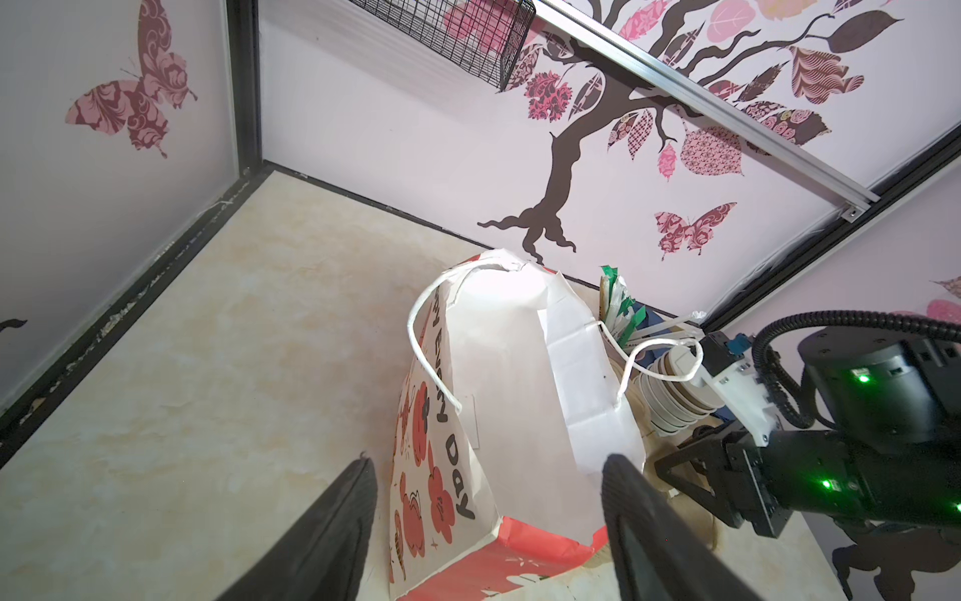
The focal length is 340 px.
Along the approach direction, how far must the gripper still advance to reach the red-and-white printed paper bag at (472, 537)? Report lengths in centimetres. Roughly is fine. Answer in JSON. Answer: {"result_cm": 4}
